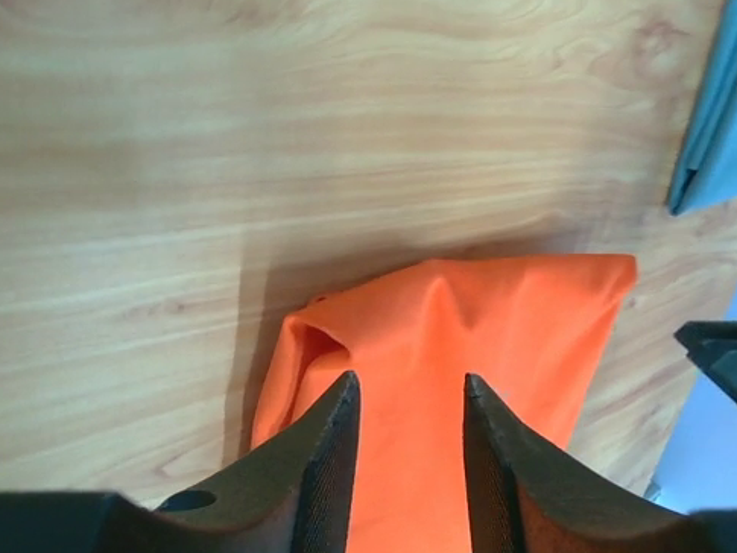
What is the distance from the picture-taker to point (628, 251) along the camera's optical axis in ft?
1.333

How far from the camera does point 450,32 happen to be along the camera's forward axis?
0.741 ft

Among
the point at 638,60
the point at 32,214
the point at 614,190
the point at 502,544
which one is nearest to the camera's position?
the point at 502,544

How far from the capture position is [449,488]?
31.2 cm

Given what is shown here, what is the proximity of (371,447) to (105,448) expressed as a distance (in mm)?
108

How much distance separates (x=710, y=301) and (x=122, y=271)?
0.585 m

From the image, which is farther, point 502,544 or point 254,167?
point 254,167

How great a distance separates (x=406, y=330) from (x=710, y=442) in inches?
27.11

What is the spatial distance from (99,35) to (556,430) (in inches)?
12.69

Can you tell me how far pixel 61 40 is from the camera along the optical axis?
5.95 inches

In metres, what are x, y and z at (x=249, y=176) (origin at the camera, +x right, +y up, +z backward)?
(-0.038, 0.032, -0.198)

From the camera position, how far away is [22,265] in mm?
166

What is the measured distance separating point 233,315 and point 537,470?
15.1cm

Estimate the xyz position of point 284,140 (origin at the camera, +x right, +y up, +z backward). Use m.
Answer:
(-0.027, 0.045, -0.200)

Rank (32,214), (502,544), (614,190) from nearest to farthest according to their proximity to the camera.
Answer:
(502,544) < (32,214) < (614,190)

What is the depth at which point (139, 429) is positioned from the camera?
0.690 feet

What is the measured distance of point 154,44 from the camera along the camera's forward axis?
0.539 feet

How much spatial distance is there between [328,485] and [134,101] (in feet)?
0.405

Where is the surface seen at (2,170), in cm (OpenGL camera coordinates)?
(-9.0, 2.6, -15.4)

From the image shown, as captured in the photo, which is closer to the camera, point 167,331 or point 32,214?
point 32,214

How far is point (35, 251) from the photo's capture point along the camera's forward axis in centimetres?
16.7

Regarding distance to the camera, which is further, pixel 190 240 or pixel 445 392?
pixel 445 392

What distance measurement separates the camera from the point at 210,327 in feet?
0.694
